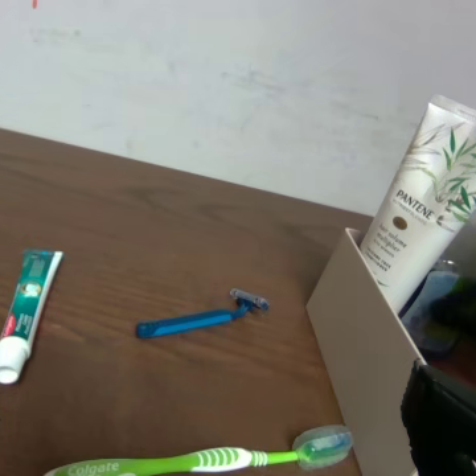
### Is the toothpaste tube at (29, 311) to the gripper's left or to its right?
left

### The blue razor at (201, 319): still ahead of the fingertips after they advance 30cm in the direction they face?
No.

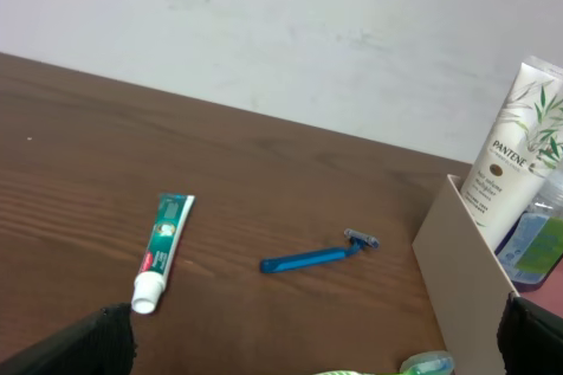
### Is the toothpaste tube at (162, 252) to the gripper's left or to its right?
left

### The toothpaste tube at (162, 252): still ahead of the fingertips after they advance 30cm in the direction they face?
No.

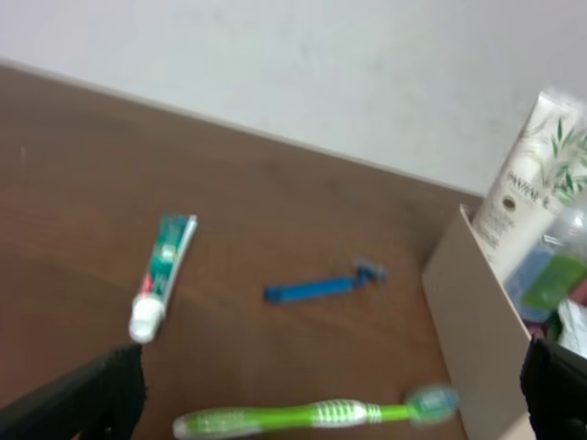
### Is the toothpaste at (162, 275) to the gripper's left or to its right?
left

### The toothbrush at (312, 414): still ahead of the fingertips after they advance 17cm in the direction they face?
No.

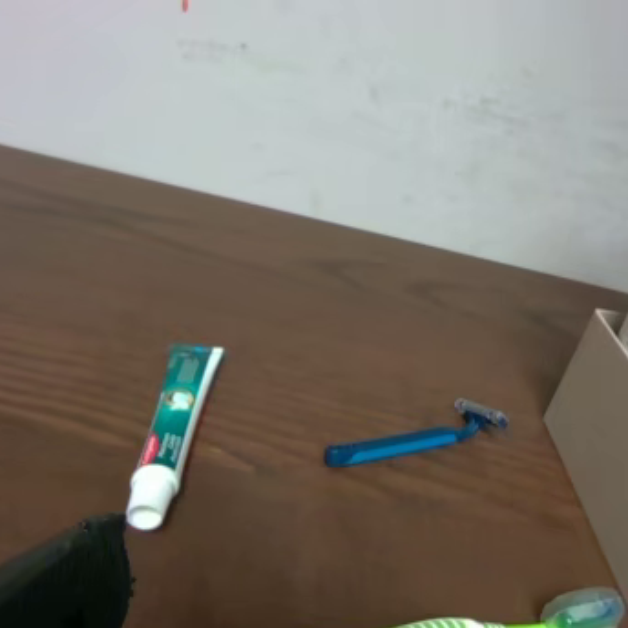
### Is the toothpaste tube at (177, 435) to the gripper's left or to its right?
left

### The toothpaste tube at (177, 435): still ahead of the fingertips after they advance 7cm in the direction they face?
Yes.

